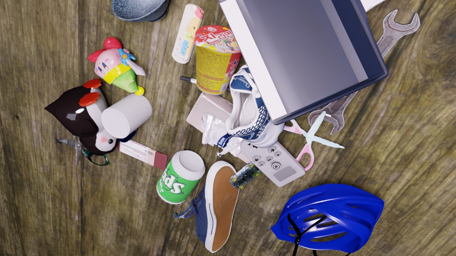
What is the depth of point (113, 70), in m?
0.713
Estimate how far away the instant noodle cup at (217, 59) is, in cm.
65.2
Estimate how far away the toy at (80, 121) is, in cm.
83.5
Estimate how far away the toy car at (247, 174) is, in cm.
77.8
